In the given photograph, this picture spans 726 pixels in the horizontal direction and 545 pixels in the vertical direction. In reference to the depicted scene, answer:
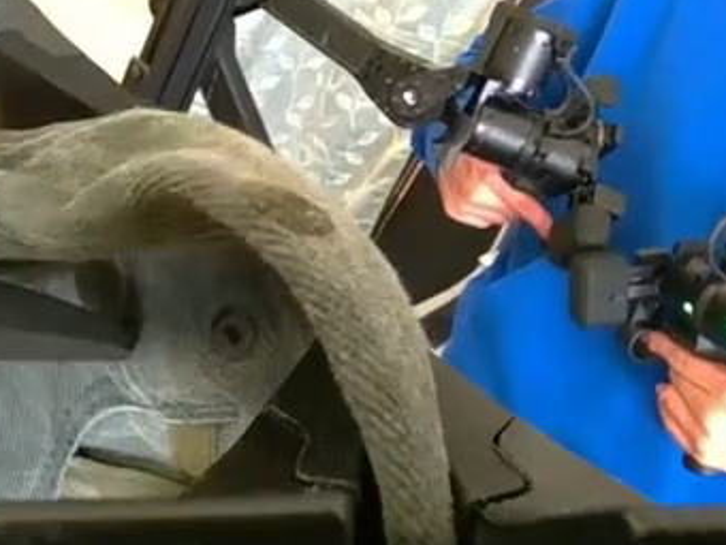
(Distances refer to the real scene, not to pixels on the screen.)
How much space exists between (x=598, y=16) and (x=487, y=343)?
371 mm

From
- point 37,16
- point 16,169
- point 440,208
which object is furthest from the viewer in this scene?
point 440,208

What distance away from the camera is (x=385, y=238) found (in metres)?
2.33

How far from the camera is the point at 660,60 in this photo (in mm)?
691

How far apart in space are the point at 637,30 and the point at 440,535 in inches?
29.34

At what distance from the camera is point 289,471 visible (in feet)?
0.21

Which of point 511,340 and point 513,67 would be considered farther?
point 511,340

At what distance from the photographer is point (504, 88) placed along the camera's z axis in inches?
23.37

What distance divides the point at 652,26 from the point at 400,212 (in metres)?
1.60

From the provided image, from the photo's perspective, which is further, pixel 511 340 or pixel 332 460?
pixel 511 340

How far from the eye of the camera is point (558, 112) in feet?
2.01

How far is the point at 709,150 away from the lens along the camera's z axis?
0.66m

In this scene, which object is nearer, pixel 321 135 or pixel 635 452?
pixel 635 452

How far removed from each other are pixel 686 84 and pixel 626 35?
8.5cm

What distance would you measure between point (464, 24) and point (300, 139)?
28.11 inches

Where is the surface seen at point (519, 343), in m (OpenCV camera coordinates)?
(0.167, 0.075, 0.756)

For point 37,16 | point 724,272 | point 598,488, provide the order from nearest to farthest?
point 598,488, point 37,16, point 724,272

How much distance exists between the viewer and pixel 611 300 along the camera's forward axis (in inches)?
23.22

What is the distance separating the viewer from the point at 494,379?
77.5 centimetres

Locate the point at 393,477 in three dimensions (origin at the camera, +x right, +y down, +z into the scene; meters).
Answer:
(0.003, 0.020, 0.070)

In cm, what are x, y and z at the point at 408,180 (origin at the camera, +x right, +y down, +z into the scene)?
(14.9, -30.7, 230.9)

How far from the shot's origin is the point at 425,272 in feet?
7.34
